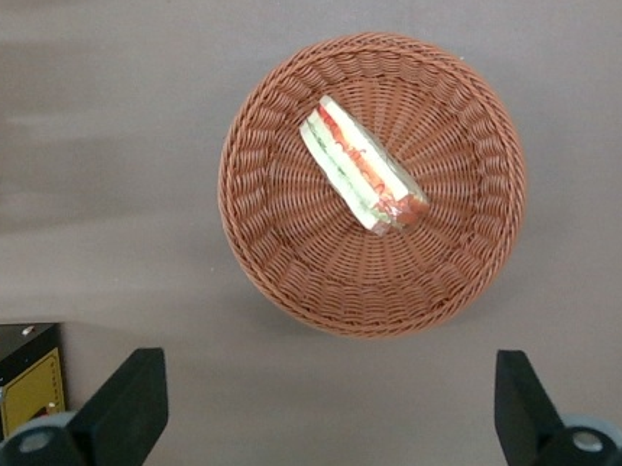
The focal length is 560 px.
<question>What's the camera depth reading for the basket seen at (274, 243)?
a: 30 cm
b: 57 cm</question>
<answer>b: 57 cm</answer>
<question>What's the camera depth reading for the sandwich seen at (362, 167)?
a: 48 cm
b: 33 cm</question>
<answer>a: 48 cm</answer>
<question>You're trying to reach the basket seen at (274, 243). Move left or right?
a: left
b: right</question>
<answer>a: left</answer>
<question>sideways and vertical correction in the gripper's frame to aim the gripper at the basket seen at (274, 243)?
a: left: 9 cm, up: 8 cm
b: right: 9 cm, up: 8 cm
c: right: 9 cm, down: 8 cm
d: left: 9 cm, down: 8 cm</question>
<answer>d: left: 9 cm, down: 8 cm</answer>
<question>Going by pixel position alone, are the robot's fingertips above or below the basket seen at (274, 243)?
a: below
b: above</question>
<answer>a: below</answer>
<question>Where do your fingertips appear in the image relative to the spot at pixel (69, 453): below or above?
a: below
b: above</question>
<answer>b: above</answer>
